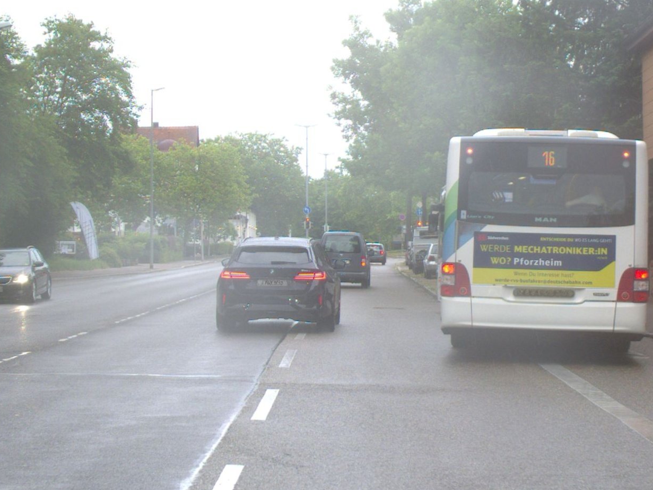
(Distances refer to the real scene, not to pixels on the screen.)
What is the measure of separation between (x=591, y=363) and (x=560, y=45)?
2623cm

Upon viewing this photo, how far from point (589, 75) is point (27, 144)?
38.1 metres

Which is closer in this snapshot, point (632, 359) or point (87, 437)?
point (87, 437)

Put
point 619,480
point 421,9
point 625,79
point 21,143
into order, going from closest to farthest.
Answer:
1. point 619,480
2. point 625,79
3. point 421,9
4. point 21,143

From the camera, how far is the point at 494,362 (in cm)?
2200

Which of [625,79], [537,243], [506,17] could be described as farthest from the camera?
[506,17]

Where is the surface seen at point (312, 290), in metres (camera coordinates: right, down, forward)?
(-0.22, 0.70, 28.11)

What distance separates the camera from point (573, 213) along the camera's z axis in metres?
21.9

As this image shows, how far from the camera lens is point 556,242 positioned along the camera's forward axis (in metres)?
21.9

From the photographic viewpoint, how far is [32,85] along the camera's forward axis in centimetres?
7787

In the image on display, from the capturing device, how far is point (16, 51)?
7916 cm

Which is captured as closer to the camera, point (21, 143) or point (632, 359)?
point (632, 359)

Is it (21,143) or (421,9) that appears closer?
(421,9)

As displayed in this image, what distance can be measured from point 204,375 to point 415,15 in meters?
45.0

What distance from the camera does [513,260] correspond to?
2198cm

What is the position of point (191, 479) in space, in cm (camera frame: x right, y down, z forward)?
(-84, 144, 1123)

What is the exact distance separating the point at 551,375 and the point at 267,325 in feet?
27.9

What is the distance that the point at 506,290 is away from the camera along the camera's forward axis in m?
22.0

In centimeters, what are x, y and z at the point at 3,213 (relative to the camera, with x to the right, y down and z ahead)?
(-1380, -136, 7752)

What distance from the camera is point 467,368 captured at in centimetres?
2110

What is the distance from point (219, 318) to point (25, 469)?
1644 centimetres

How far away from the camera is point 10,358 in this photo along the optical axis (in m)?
21.3

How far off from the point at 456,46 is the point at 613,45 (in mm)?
5579
